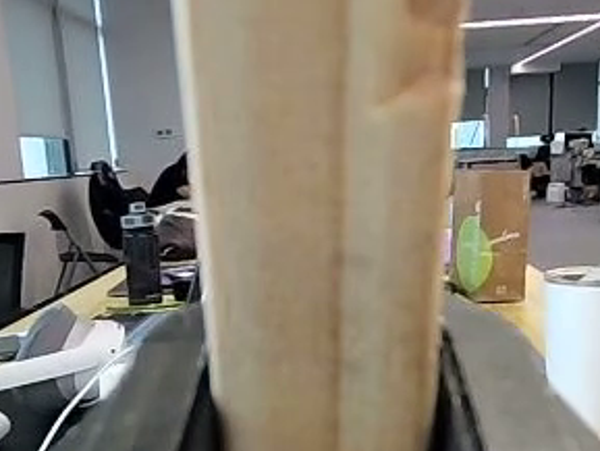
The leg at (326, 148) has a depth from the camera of 5.9 centimetres.
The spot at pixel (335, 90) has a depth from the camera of 5.8 centimetres.
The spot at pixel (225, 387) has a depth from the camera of 6.7 centimetres.
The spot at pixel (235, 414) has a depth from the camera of 6.7 centimetres.
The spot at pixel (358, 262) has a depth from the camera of 6.1 centimetres.
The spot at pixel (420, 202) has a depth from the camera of 6.0 centimetres.
